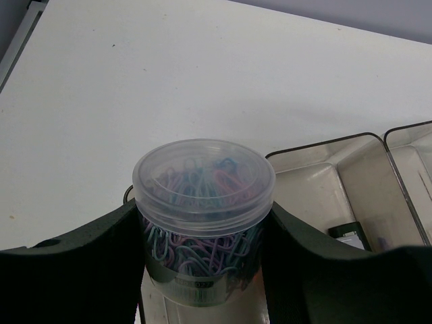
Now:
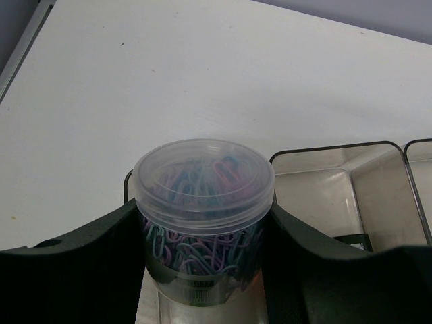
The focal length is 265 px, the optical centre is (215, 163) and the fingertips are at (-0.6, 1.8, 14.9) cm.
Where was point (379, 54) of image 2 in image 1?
[355, 50]
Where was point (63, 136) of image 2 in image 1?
[57, 137]
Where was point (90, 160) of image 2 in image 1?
[84, 161]
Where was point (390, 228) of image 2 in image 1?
[379, 213]
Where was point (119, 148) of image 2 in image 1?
[113, 148]
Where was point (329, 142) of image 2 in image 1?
[315, 139]
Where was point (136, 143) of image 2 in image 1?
[130, 143]
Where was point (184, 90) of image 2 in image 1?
[175, 89]
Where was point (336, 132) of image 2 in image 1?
[320, 129]
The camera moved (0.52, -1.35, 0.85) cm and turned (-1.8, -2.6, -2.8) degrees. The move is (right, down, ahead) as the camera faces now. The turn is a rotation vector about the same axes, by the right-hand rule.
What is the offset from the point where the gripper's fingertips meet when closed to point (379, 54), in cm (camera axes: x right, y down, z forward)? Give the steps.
Match in image 1: (355, 50)
Lens distortion: too large to triangulate
Estimated depth ≈ 23.3 cm
Right of the camera ≈ 14.7 cm
Down from the camera ≈ -9.8 cm
From the fingertips = (right, down, depth) - fingertips = (14.7, -9.8, 23.3) - (-0.6, 1.8, 14.9) = (15.3, -11.6, 8.4) cm
If I closed now, would that point be between the fingertips? no
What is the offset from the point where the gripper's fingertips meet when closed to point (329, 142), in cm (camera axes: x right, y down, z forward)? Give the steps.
Match in image 1: (315, 139)
Lens distortion: small
With the camera's turn undone = (315, 139) rotated by (1.8, 2.6, 2.8) degrees = (331, 135)
Disparity in y = 135 - 142 = -7 px, too small to triangulate
Estimated depth ≈ 21.2 cm
Right of the camera = (x - centre x) × depth / focal length = (329 - 215) × 21.2 / 265 = 9.1 cm
Down from the camera = (y - centre y) × depth / focal length = (142 - 163) × 21.2 / 265 = -1.7 cm
From the fingertips = (right, down, depth) - fingertips = (9.1, -1.7, 21.2) - (-0.6, 1.8, 14.9) = (9.7, -3.5, 6.3) cm
If I closed now, would that point be between the fingertips? no
